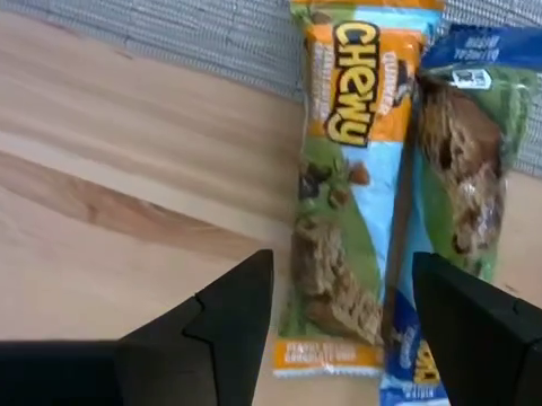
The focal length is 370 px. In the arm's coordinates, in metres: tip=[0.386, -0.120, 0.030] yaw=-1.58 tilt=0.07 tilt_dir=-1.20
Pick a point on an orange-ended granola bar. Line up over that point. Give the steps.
Orange-ended granola bar: pixel (342, 193)
Where the gripper would land: (346, 260)
Gap right in the picture ≈ -0.002 m
Gap up in the picture ≈ 0.022 m
Picture right, in the arm's axes = (cos(yaw), sin(yaw)) = (cos(-1.58), sin(-1.58)) = (-0.009, -1.000)
Picture up, in the arm's axes = (-sin(yaw), cos(yaw)) = (1.000, -0.009)
Move = gap right × picture right + gap up × picture up = -0.002 × (-0.009, -1.000) + 0.022 × (1.000, -0.009) = (0.022, 0.002) m
Goal = tip + move = (0.386, -0.120) + (0.022, 0.002) = (0.408, -0.118) m
Distance to move = √(0.022² + 0.002²) = 0.022 m
Lined up before moving (within 0.02 m)? 0.022 ≥ 0.02, so no
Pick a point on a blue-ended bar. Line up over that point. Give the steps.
Blue-ended bar: pixel (465, 169)
Where the gripper would land: (346, 260)
Gap right in the picture ≈ 0.034 m
Gap up in the picture ≈ 0.029 m
Picture right, in the arm's axes = (cos(yaw), sin(yaw)) = (cos(-1.58), sin(-1.58)) = (-0.009, -1.000)
Picture up, in the arm's axes = (-sin(yaw), cos(yaw)) = (1.000, -0.009)
Move = gap right × picture right + gap up × picture up = 0.034 × (-0.009, -1.000) + 0.029 × (1.000, -0.009) = (0.029, -0.034) m
Goal = tip + move = (0.386, -0.120) + (0.029, -0.034) = (0.415, -0.154) m
Distance to move = √(0.029² + (-0.034)²) = 0.045 m
Lined up before moving (within 0.02 m)? 0.045 ≥ 0.02, so no
